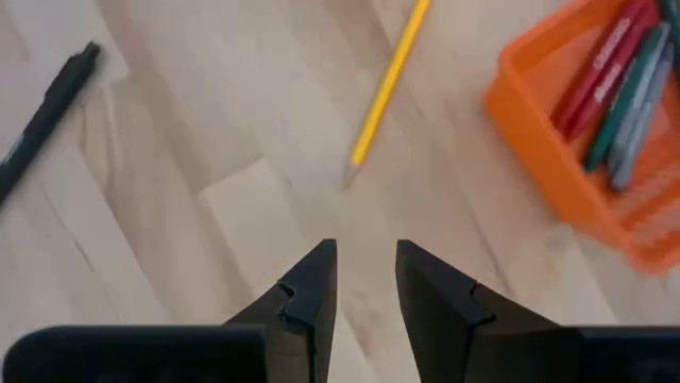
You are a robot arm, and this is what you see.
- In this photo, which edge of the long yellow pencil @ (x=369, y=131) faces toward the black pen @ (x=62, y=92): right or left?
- left
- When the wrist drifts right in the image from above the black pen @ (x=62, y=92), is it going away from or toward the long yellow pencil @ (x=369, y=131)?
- toward
